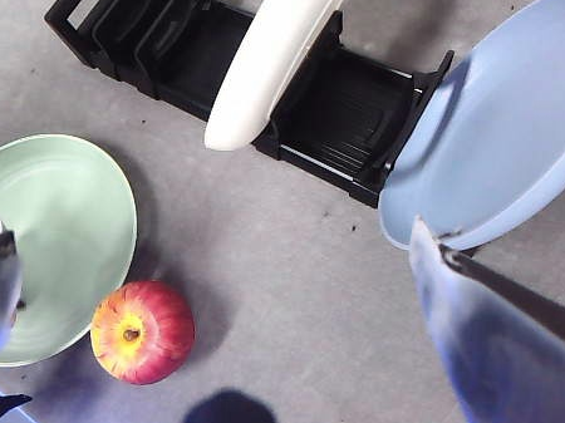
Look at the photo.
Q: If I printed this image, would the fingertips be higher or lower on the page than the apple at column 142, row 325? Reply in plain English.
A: In the image, the fingertips appear higher than the apple at column 142, row 325.
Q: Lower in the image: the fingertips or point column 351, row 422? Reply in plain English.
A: Point column 351, row 422 is lower in the image.
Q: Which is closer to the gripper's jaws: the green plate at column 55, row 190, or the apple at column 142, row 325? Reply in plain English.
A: Go with the apple.
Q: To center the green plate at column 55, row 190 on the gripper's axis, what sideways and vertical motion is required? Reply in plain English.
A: It's 0.151 m to the left and 0.161 m down.
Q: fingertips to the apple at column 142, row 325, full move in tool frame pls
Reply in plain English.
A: The TCP reaches the apple at column 142, row 325 after a tool-frame translation of 0.054 m to the left, 0.191 m down and 0.204 m forward.
